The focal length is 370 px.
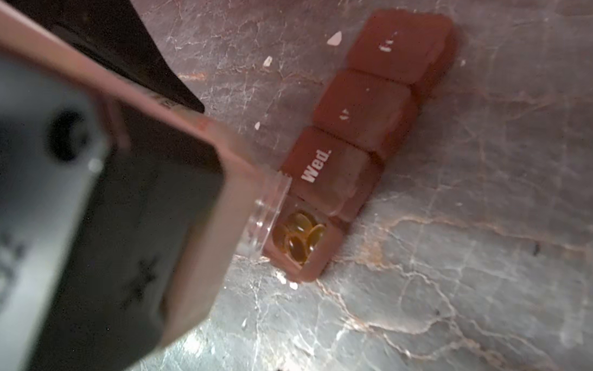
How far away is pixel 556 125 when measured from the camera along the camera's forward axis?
13.7cm

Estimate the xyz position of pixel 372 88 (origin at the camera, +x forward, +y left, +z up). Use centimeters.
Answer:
(15.6, -3.0, 3.7)

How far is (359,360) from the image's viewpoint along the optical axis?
5.66 inches

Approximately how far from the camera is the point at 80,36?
0.313 feet

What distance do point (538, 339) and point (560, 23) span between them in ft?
0.353

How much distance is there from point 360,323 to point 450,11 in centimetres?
13.6

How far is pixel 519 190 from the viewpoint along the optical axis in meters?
0.136

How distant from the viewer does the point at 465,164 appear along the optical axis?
148 mm

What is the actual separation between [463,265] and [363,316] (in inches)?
1.64

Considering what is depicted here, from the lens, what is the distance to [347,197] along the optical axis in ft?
0.485

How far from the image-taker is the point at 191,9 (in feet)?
1.058

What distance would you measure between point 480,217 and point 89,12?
0.141 metres

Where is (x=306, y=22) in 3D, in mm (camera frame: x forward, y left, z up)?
(229, -5, 94)

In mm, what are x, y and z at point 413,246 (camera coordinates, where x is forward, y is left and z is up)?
(148, -45, -22)

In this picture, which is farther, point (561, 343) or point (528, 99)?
point (528, 99)

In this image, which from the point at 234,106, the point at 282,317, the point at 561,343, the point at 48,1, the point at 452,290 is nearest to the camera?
the point at 48,1

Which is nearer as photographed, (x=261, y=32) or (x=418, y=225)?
(x=418, y=225)

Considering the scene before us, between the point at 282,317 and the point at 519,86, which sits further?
the point at 282,317

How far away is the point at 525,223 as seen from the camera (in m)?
0.131

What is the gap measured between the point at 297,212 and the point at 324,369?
6.1 centimetres

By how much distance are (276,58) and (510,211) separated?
157 mm

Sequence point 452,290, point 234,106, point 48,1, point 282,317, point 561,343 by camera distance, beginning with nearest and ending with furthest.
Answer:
point 48,1 → point 561,343 → point 452,290 → point 282,317 → point 234,106

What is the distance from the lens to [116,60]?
0.363 ft
